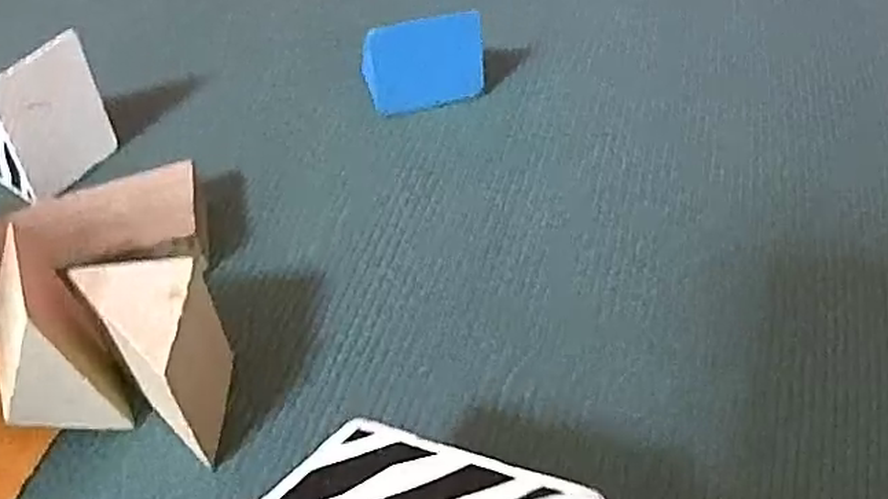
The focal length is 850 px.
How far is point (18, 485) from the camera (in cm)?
15.6
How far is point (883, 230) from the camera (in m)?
0.175
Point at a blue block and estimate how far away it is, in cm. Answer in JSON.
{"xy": [421, 65], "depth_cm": 21.5}
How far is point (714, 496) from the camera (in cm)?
13.7
